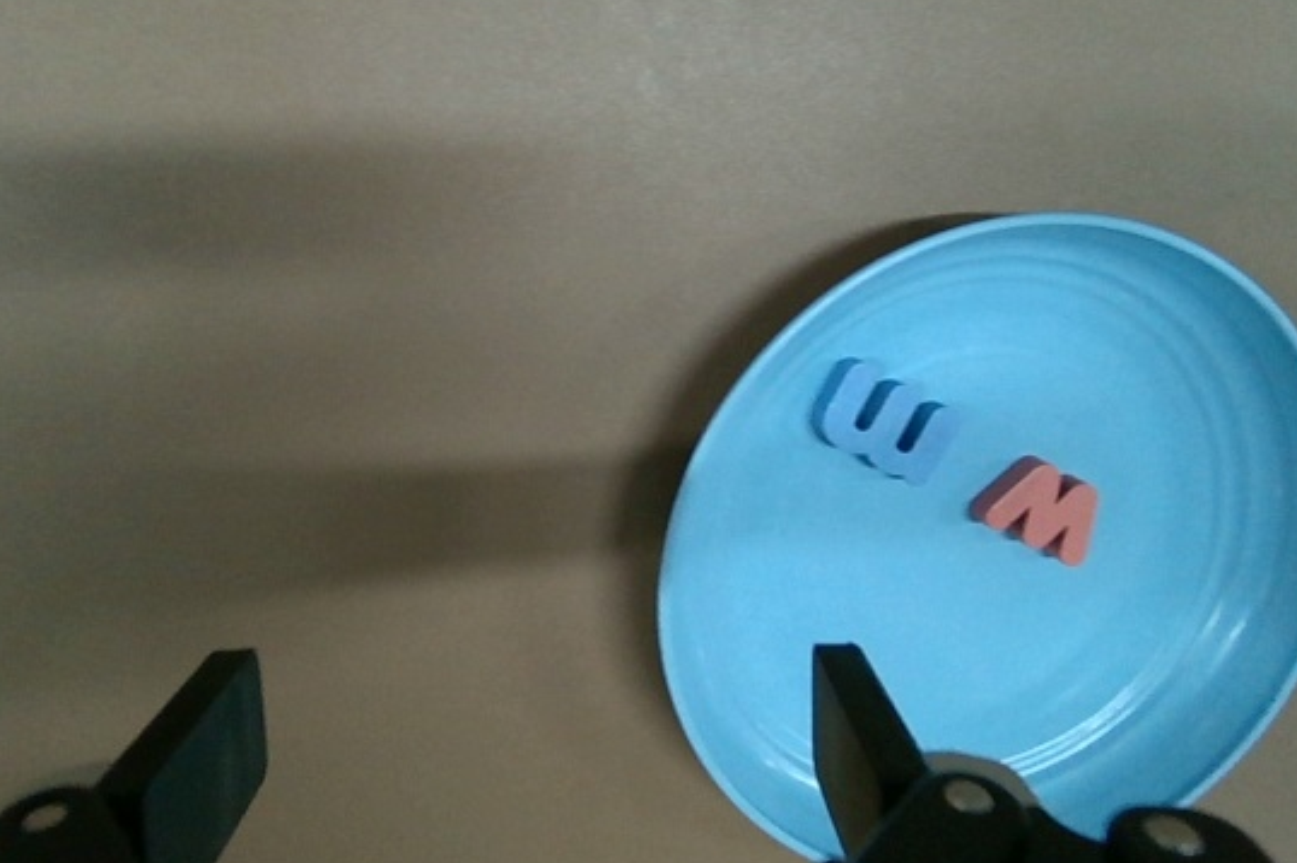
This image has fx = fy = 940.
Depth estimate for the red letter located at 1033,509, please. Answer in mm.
roughly 261 millimeters
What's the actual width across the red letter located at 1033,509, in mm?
roughly 22 millimeters
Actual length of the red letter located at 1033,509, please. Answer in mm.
roughly 33 millimeters
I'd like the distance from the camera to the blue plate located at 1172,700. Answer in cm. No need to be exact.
roughly 28 centimeters
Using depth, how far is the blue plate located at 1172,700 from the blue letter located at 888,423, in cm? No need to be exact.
roughly 13 centimeters
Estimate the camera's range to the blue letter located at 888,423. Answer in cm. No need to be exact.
roughly 25 centimeters
